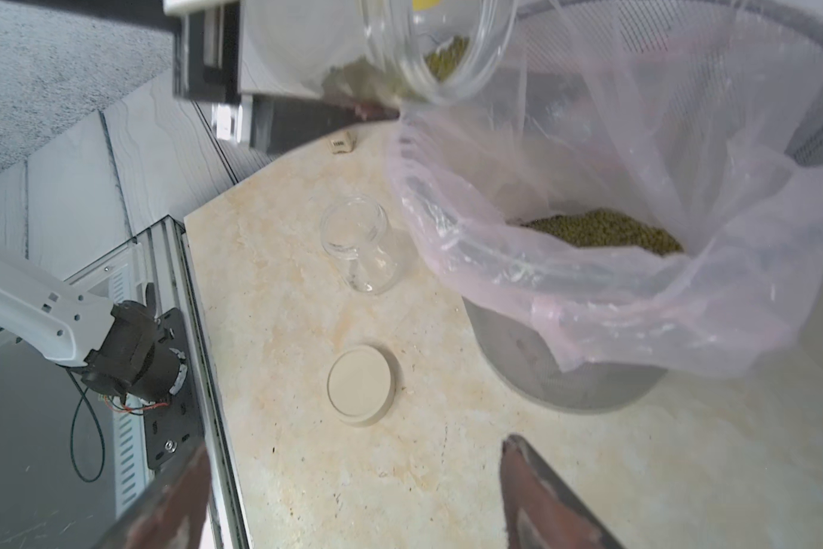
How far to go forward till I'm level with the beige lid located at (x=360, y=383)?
25.7 centimeters
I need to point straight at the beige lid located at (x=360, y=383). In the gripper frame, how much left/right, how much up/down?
0.2 centimeters to the right, 26.3 centimeters down
